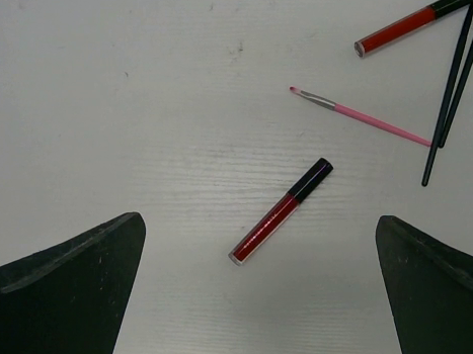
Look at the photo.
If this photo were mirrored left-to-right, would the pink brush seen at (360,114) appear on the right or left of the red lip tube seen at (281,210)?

Left

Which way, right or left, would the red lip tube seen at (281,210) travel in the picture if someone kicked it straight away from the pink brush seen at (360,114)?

Left

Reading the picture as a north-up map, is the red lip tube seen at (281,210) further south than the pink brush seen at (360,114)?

Yes

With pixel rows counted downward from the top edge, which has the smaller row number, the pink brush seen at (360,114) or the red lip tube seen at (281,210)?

The pink brush

